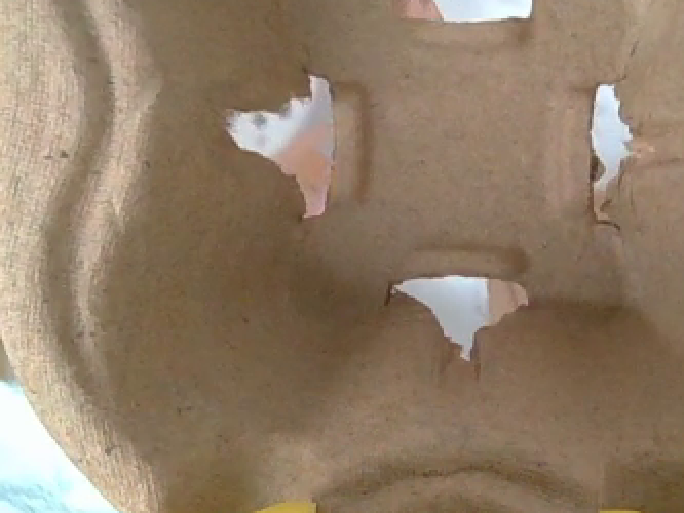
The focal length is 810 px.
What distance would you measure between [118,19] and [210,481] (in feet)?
0.172

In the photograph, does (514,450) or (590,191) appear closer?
(514,450)

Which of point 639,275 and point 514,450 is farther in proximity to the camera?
point 639,275

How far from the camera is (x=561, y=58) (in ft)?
0.399

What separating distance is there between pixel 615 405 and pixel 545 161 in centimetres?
4.3

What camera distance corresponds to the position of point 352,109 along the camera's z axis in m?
0.127

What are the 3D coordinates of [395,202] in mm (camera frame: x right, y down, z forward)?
(9, -9, 129)

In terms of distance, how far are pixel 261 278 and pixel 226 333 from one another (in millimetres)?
13

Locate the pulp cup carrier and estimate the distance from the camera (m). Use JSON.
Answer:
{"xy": [452, 109], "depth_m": 0.126}

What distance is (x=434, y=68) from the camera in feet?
0.410

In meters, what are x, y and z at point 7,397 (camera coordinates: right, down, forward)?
(-0.188, 0.080, 0.491)

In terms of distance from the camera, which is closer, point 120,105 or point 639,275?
point 120,105

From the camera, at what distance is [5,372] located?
269 millimetres

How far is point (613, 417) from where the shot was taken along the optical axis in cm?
9.5

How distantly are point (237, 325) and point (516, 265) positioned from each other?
0.046 m

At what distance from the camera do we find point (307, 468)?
93 mm

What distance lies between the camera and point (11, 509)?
0.471 metres

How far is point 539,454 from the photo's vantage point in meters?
0.088
